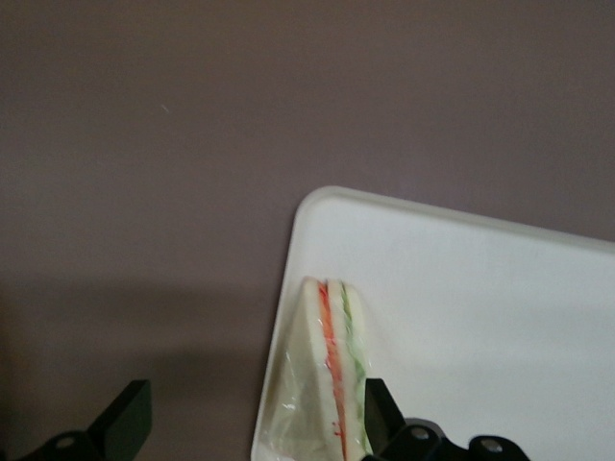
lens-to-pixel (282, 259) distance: 33 cm.
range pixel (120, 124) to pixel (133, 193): 6 cm.
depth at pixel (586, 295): 35 cm.
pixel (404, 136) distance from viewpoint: 35 cm.
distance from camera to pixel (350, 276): 33 cm.
